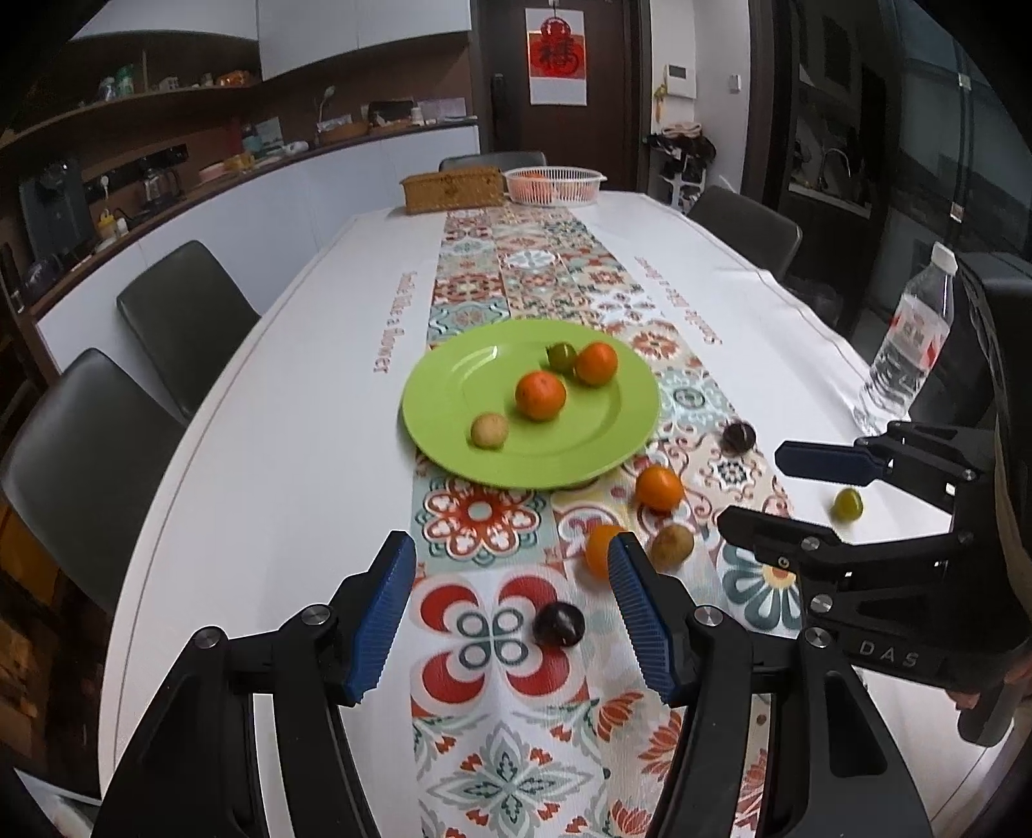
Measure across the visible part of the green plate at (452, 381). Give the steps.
Physical size: about 21.7 cm
Opposite edges: (400, 404), (660, 404)
Apparent size = 660 - 400 = 260 px
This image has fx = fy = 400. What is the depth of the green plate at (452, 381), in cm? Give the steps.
Distance = focal length * physical size / apparent size = 400 * 21.7 / 260 = 33.4 cm
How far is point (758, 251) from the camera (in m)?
0.608
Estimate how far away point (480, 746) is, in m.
0.166
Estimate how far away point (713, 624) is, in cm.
7.2
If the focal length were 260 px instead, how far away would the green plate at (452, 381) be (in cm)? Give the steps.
Distance = focal length * physical size / apparent size = 260 * 21.7 / 260 = 21.7 cm
